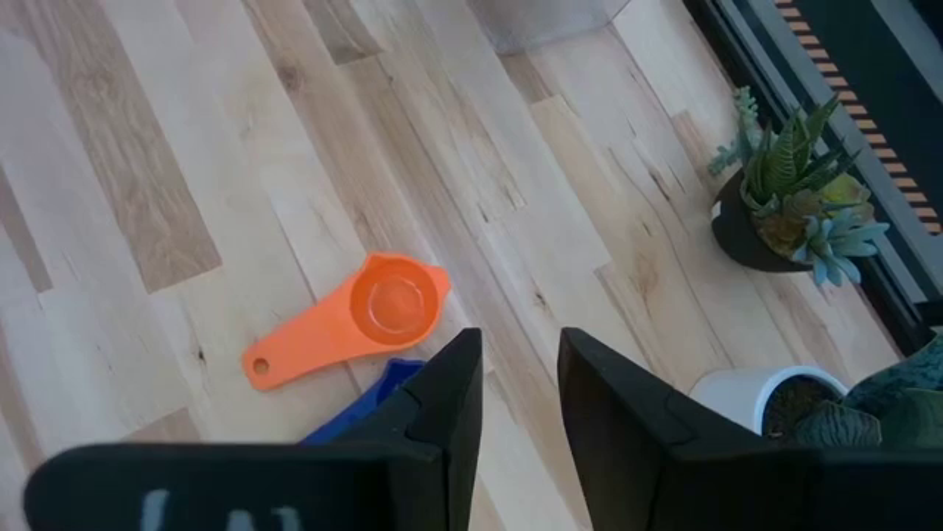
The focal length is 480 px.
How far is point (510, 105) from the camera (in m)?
0.40
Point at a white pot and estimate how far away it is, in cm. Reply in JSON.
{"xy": [734, 390], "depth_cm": 33.7}
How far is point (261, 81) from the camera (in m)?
0.35
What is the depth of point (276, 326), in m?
0.31
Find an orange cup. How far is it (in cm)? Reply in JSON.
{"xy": [374, 317], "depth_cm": 31.0}
